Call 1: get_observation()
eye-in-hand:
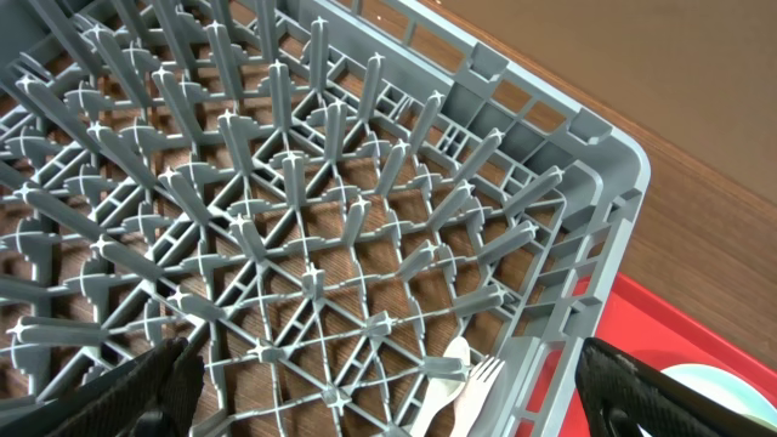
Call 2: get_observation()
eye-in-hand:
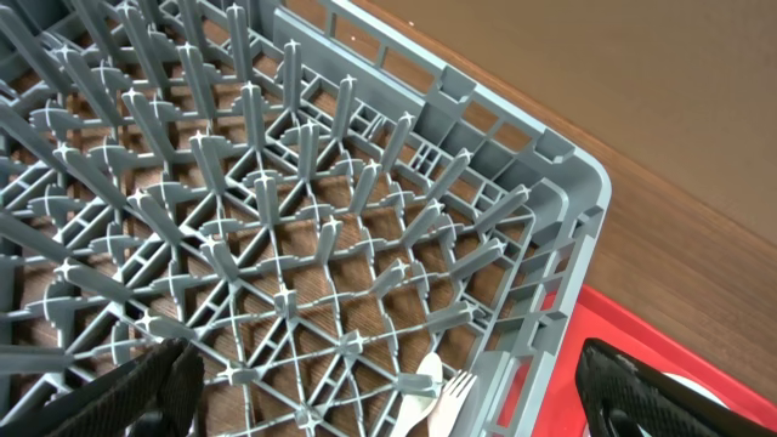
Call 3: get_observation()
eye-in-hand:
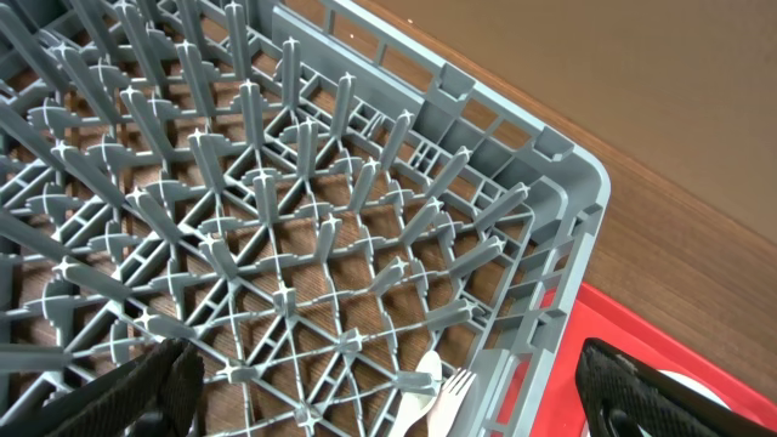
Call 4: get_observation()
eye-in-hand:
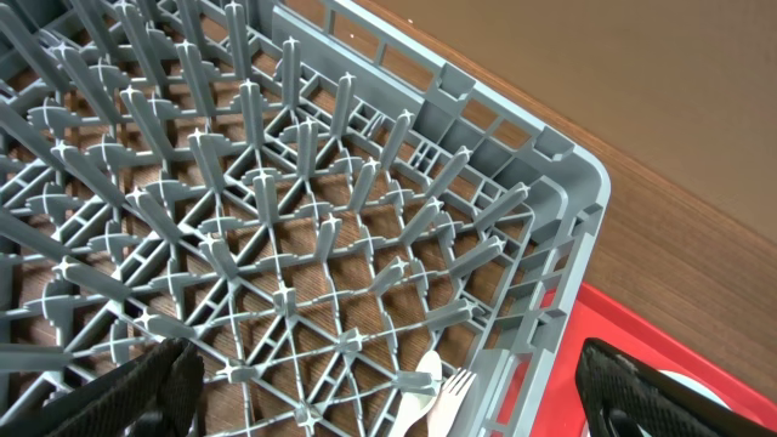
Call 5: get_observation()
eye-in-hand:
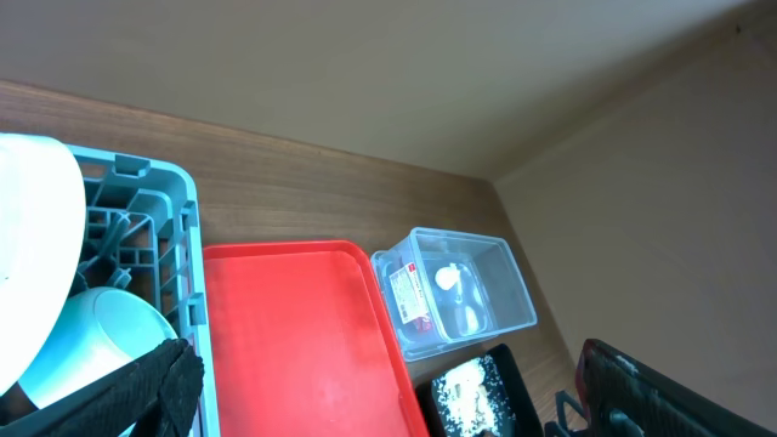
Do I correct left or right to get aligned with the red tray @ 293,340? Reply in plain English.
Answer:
Left.
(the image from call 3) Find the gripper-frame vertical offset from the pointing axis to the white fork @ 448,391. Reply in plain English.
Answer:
It's 17.6cm down.
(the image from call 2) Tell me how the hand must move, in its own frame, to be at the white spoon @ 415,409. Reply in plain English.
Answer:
2.2cm to the right, 18.4cm down and 13.3cm forward in the hand's frame.
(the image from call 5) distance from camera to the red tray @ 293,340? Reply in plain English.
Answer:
About 49.6cm from the camera.
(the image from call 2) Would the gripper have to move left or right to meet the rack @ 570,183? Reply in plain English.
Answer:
Looks like right.
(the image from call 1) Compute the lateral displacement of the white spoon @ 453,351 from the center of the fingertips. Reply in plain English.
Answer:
About 5.1cm to the right.
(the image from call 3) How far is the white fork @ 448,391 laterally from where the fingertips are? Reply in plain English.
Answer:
About 4.6cm to the right, I think.
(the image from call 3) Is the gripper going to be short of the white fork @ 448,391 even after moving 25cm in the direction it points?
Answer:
no
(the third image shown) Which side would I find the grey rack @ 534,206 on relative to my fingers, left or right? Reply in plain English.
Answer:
Right, no doubt.
